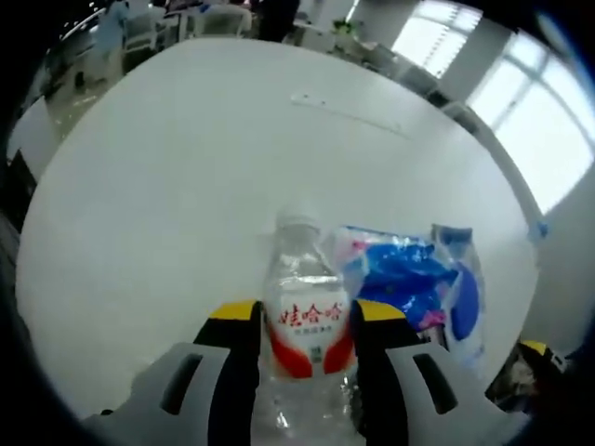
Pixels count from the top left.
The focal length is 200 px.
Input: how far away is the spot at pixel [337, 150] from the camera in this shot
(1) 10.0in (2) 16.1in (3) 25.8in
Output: (1)
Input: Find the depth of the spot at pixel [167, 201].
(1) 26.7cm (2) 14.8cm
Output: (2)
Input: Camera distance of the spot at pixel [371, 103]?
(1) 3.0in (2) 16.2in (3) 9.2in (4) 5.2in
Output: (2)
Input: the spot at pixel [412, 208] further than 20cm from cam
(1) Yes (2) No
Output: (1)
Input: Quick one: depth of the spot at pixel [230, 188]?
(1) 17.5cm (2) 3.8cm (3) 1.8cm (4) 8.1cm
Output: (1)
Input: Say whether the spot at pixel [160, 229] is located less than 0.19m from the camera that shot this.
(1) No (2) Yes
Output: (2)
